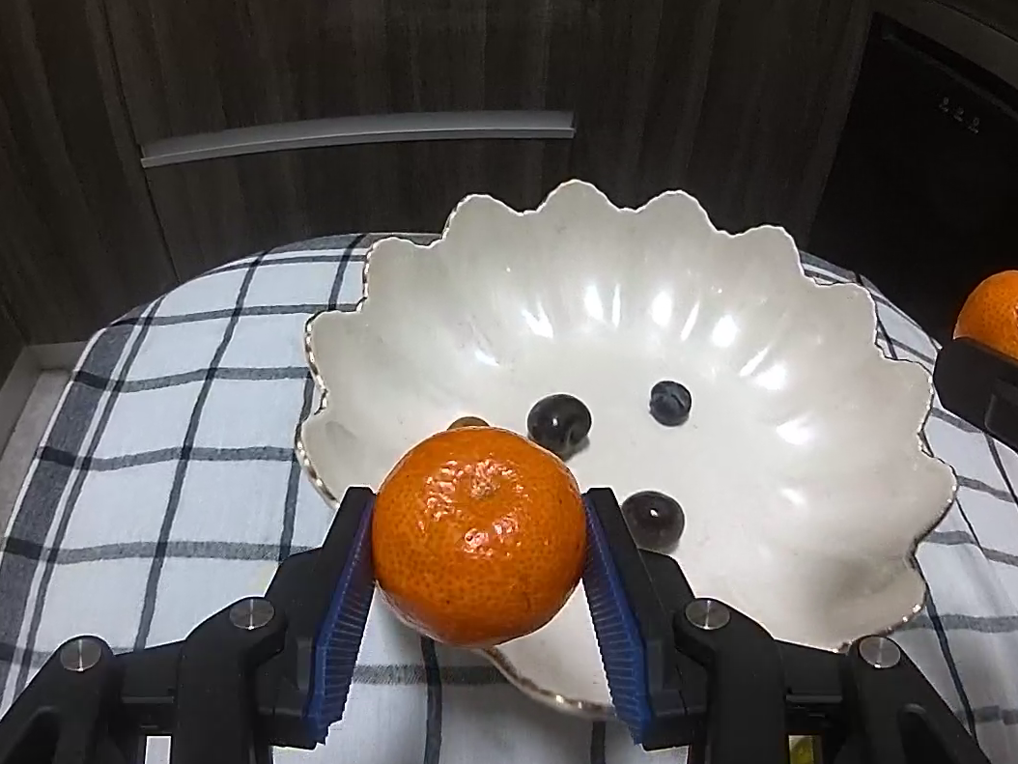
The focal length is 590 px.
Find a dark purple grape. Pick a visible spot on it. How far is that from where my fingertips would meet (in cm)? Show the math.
Where the fingertips would meet: pixel (475, 507), depth ≈ 13.1 cm
Dark purple grape: pixel (562, 420), depth ≈ 25.7 cm
Forward = object depth - fingertip depth = 25.7 - 13.1 = 12.6 cm
Right of the fingertips ≈ 3.8 cm
Down from the fingertips ≈ -0.5 cm
Straight-line distance = sqrt(forward^2 + right^2 + down^2) = sqrt(12.6^2 + 3.8^2 + (-0.5)^2) = 13.2 cm
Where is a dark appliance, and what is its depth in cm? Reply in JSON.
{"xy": [954, 181], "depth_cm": 49.1}
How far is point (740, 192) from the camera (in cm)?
80.3
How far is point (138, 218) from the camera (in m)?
0.738
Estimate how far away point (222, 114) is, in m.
0.657
